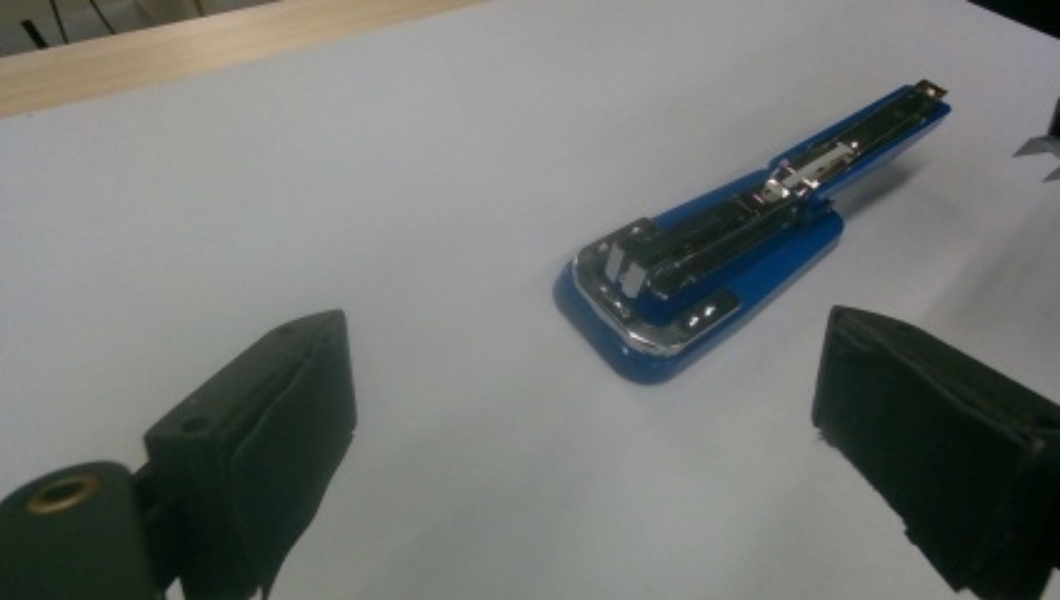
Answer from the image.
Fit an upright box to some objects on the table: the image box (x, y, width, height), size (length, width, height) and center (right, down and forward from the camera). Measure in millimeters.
- blue stapler: [555, 80, 395, 302]; [211, 55, 39]; [105, -42, 231] mm

